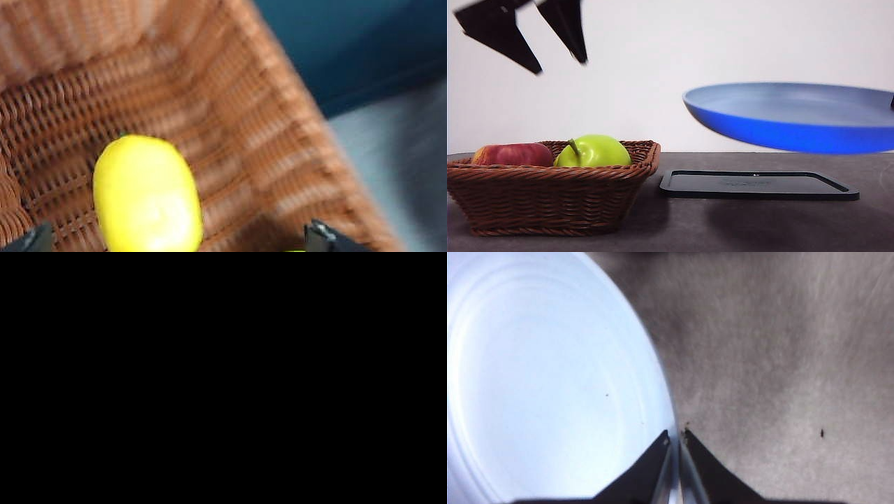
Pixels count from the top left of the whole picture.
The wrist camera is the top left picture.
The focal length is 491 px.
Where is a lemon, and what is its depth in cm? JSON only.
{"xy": [148, 209], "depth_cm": 23.9}
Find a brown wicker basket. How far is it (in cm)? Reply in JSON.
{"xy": [76, 40], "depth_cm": 30.8}
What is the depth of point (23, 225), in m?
0.271
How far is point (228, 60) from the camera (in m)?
0.301
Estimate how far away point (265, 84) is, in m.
0.282
